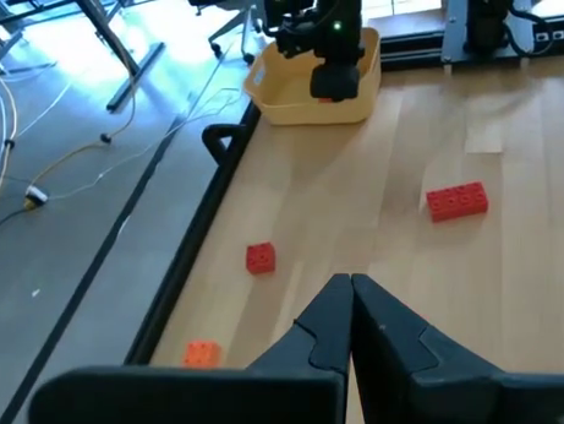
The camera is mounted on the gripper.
- Moving a pointer leftward across the image, is the small orange block @ (202, 354) reached after the small red block @ (460, 201)?
a. no
b. yes
- b
- Measuring each object's horizontal distance from the right edge of the image, which is closer, the small orange block @ (202, 354) or the small red block @ (460, 201)?
a. the small red block
b. the small orange block
- a
